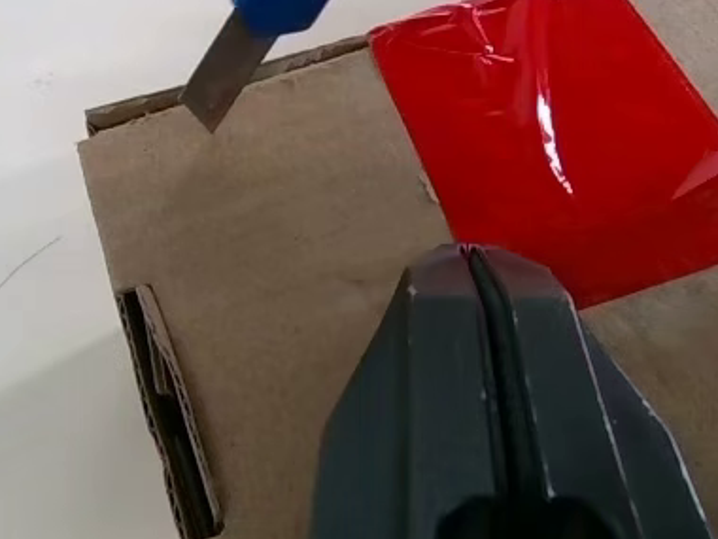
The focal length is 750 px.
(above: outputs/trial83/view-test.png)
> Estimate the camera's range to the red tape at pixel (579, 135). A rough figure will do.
From where the picture was taken, the red tape at pixel (579, 135) is about 11 cm away.
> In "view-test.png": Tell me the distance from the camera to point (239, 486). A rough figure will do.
From the look of it, point (239, 486) is 9 cm from the camera.
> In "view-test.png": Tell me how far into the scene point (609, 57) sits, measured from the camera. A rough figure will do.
The distance from the camera to point (609, 57) is 12 cm.
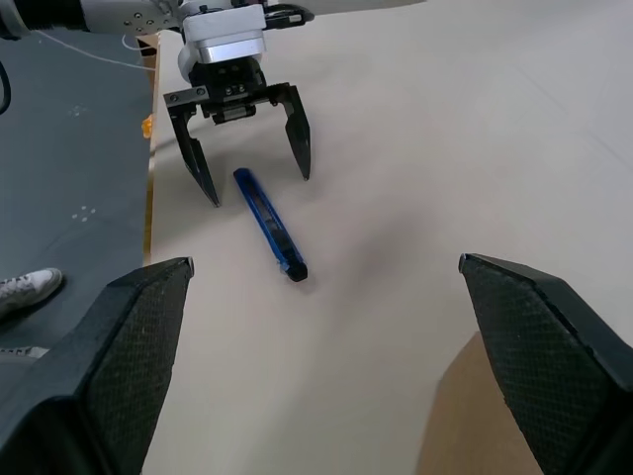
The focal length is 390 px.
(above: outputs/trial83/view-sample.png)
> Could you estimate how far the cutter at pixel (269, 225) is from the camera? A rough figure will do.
The cutter at pixel (269, 225) sits 27 cm from the camera.
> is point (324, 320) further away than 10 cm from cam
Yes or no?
yes
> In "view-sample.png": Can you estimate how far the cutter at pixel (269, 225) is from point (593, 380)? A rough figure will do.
The distance of point (593, 380) from the cutter at pixel (269, 225) is about 22 cm.
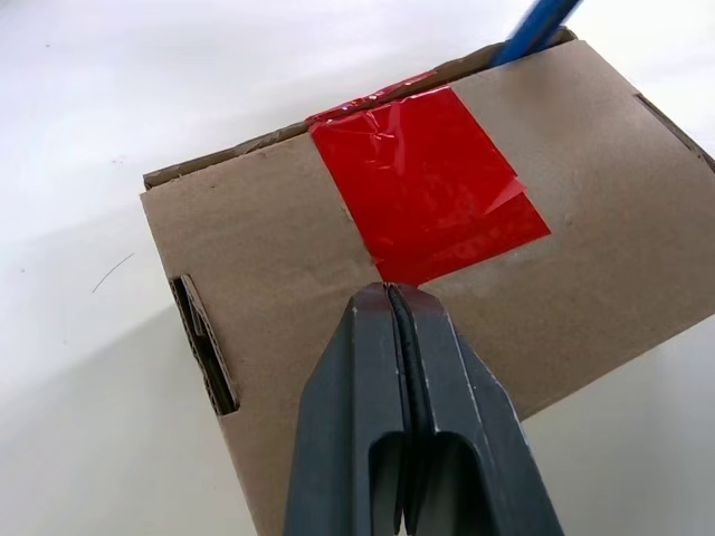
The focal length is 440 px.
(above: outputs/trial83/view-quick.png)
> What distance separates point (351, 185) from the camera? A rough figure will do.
From the lens, point (351, 185) is about 12 cm away.
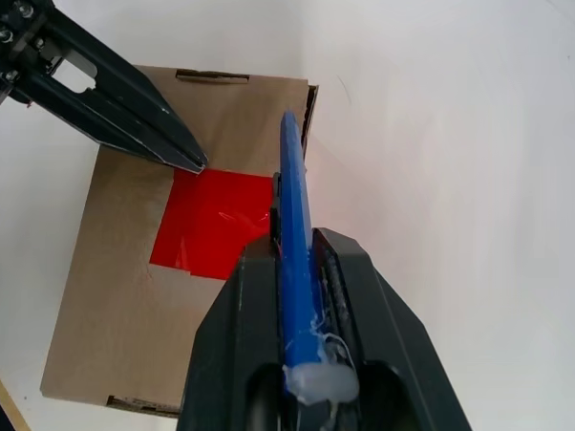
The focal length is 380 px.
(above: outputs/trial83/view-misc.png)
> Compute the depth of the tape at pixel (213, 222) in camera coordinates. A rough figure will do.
The tape at pixel (213, 222) has a depth from the camera of 15 cm.
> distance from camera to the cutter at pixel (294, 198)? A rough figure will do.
The estimated depth of the cutter at pixel (294, 198) from the camera is 9 cm.
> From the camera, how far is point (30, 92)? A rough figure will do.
In camera coordinates, point (30, 92) has a depth of 13 cm.
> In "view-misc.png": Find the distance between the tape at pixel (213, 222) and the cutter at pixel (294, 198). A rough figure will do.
The direct distance between the tape at pixel (213, 222) and the cutter at pixel (294, 198) works out to 7 cm.
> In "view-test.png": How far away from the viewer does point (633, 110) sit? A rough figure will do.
From the look of it, point (633, 110) is 11 cm from the camera.
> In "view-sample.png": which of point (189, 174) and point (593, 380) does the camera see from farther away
For point (189, 174) versus point (593, 380), the deeper object is point (189, 174).
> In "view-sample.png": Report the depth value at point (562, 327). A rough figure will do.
Seen from the camera, point (562, 327) lies at a depth of 6 cm.
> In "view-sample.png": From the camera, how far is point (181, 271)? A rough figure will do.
Point (181, 271) appears at a camera distance of 9 cm.
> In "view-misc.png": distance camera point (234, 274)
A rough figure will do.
The distance from the camera to point (234, 274) is 7 cm.
